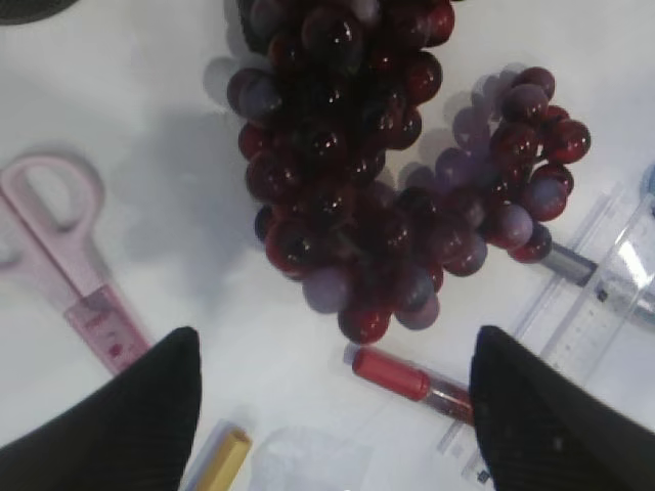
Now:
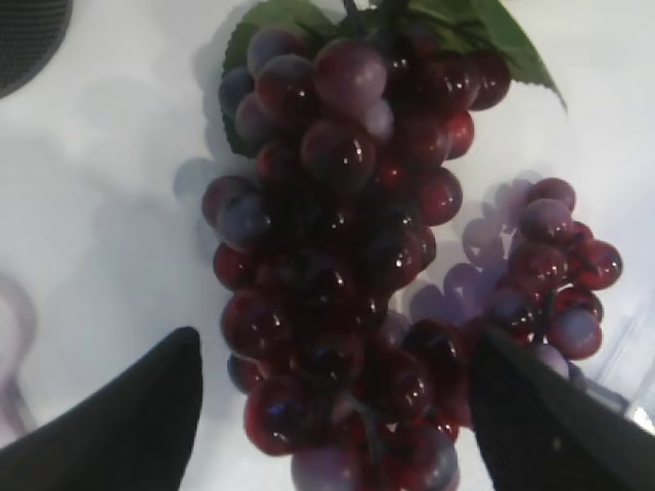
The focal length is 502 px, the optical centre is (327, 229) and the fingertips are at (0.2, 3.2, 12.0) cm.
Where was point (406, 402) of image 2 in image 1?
[393, 245]
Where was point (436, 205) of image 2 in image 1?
[419, 84]
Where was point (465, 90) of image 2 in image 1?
out of view
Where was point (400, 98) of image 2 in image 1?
out of view
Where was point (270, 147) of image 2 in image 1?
[278, 37]
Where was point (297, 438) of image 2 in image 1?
[305, 259]
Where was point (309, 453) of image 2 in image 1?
[314, 272]
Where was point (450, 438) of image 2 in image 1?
[434, 286]
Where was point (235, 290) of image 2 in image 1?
[254, 154]
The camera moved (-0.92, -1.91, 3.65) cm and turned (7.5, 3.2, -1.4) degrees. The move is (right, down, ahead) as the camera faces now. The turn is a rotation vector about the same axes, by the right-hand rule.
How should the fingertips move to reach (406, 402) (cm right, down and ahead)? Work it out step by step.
Same point in image 1: (393, 245)
Lens distortion: small
Without the rotation = (393, 245) rotated by (-7.5, -3.2, 1.4) degrees = (364, 312)
Shift in y = 312 − 402 = -90 px
Pixels from centre = 312 − 229 = 83 px
Depth = (focal length × move down − pixels from centre × move ahead) / shift = (502 × (-1.91) − 83 × 3.65) / (-90) = (-958.82 − 302.95) / (-90) = -1261.77 / (-90) = 14.0 cm
Right of the camera = (x − centre x) × depth / focal length = (406 − 327) × 14.0 / 502 = 2.2 cm
Down from the camera = (y − centre y) × depth / focal length = (402 − 229) × 14.0 / 502 = 4.8 cm
From the fingertips = (right, down, depth) − fingertips = (2.2, 4.8, 14.0) − (0.2, 3.2, 12.0) = (2.0, 1.6, 2.0) cm
Between the fingers? no
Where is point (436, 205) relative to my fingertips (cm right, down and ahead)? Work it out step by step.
Same point in image 1: (419, 84)
Lens distortion: small
Without the rotation = (419, 84) rotated by (-7.5, -3.2, 1.4) degrees = (391, 156)
Shift in y = 156 − 205 = -49 px
Pixels from centre = 156 − 229 = -73 px
Depth = (focal length × move down − pixels from centre × move ahead) / shift = (502 × (-1.91) − (-73) × 3.65) / (-49) = (-958.82 − (-266.45)) / (-49) = -692.37 / (-49) = 14.1 cm
Right of the camera = (x − centre x) × depth / focal length = (436 − 327) × 14.1 / 502 = 3.1 cm
Down from the camera = (y − centre y) × depth / focal length = (205 − 229) × 14.1 / 502 = -0.7 cm
From the fingertips = (right, down, depth) − fingertips = (3.1, -0.7, 14.1) − (0.2, 3.2, 12.0) = (2.9, -3.9, 2.1) cm
Between the fingers? no
